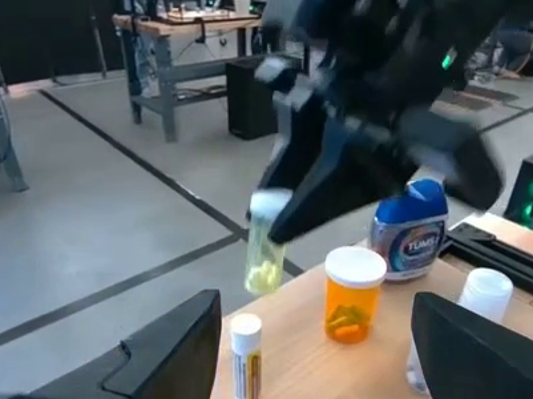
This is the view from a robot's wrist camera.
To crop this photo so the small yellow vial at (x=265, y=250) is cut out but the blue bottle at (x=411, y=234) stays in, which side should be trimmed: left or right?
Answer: left
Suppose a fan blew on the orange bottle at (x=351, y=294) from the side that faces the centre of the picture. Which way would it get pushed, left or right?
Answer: right
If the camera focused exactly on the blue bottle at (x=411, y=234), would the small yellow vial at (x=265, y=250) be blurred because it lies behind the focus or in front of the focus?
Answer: in front of the focus
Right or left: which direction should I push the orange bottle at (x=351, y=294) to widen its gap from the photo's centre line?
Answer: right
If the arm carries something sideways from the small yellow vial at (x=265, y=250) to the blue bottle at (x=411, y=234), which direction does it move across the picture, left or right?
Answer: right
